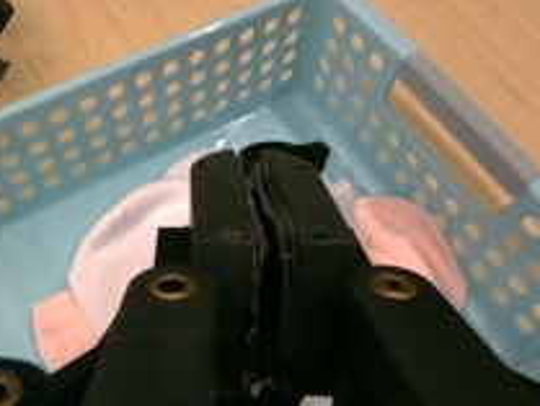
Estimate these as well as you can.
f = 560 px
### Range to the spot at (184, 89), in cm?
Depth: 29.2 cm.

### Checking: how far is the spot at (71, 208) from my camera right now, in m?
About 0.305 m.

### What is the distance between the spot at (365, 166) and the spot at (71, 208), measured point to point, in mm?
169 mm or so.

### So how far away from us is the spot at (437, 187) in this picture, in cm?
The depth is 29.0 cm.

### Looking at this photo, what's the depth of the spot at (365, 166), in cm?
About 33.2 cm.

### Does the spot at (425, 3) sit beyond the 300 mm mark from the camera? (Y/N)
Y

